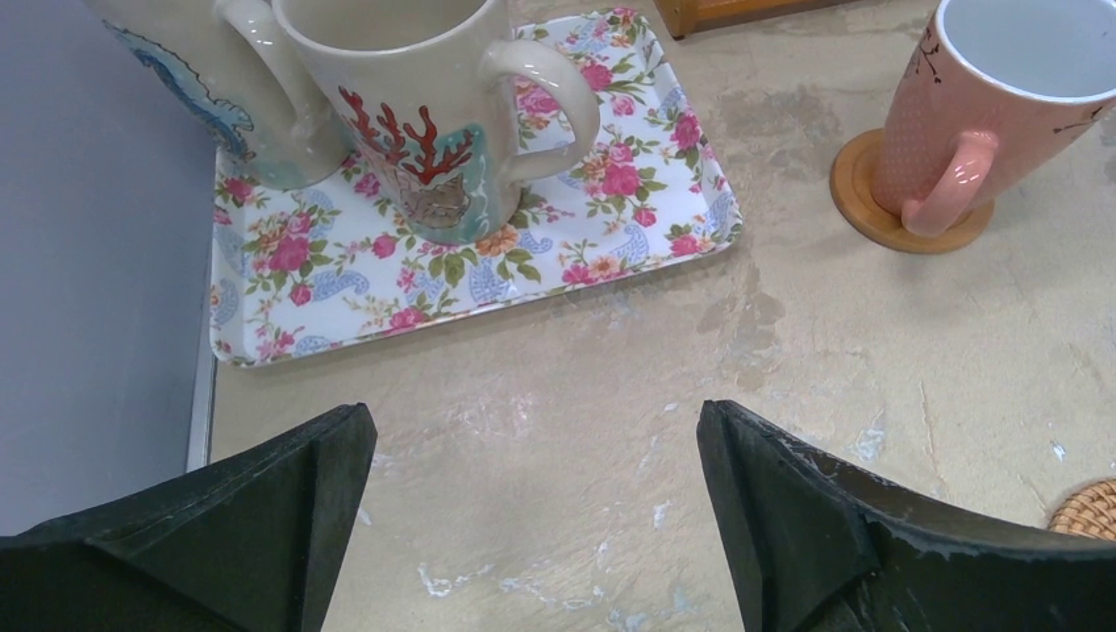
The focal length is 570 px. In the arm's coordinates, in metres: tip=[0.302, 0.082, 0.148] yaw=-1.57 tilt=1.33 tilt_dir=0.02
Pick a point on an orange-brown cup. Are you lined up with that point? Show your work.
Orange-brown cup: pixel (1014, 91)
Spot straight below the gripper: (568, 511)
Error right in the picture ≈ 0.185 m
Error up in the picture ≈ 0.137 m
Picture right, in the arm's axes = (cos(yaw), sin(yaw)) = (cos(-1.57), sin(-1.57)) = (0.001, -1.000)
Picture up, in the arm's axes = (-sin(yaw), cos(yaw)) = (1.000, 0.001)
Move = error right × picture right + error up × picture up = 0.185 × (0.001, -1.000) + 0.137 × (1.000, 0.001) = (0.137, -0.185) m
New position = tip + move = (0.302, 0.082) + (0.137, -0.185) = (0.439, -0.103) m
Distance to move = √(0.137² + (-0.185)²) = 0.230 m
Lined up (within 0.02 m)? 0.230 ≥ 0.02, so no
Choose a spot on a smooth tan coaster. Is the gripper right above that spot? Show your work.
Smooth tan coaster: pixel (863, 198)
Spot straight below the gripper: (568, 511)
Error right in the picture ≈ 0.173 m
Error up in the picture ≈ 0.170 m
Picture right, in the arm's axes = (cos(yaw), sin(yaw)) = (cos(-1.57), sin(-1.57)) = (0.001, -1.000)
Picture up, in the arm's axes = (-sin(yaw), cos(yaw)) = (1.000, 0.001)
Move = error right × picture right + error up × picture up = 0.173 × (0.001, -1.000) + 0.170 × (1.000, 0.001) = (0.170, -0.173) m
New position = tip + move = (0.302, 0.082) + (0.170, -0.173) = (0.472, -0.091) m
Distance to move = √(0.170² + (-0.173)²) = 0.243 m
Lined up (within 0.02 m)? 0.243 ≥ 0.02, so no
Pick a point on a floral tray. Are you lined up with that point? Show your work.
Floral tray: pixel (527, 271)
Spot straight below the gripper: (568, 511)
Error right in the picture ≈ -0.022 m
Error up in the picture ≈ 0.129 m
Picture right, in the arm's axes = (cos(yaw), sin(yaw)) = (cos(-1.57), sin(-1.57)) = (0.001, -1.000)
Picture up, in the arm's axes = (-sin(yaw), cos(yaw)) = (1.000, 0.001)
Move = error right × picture right + error up × picture up = -0.022 × (0.001, -1.000) + 0.129 × (1.000, 0.001) = (0.129, 0.022) m
New position = tip + move = (0.302, 0.082) + (0.129, 0.022) = (0.431, 0.104) m
Distance to move = √(0.129² + 0.022²) = 0.131 m
Lined up (within 0.02 m)? 0.131 ≥ 0.02, so no
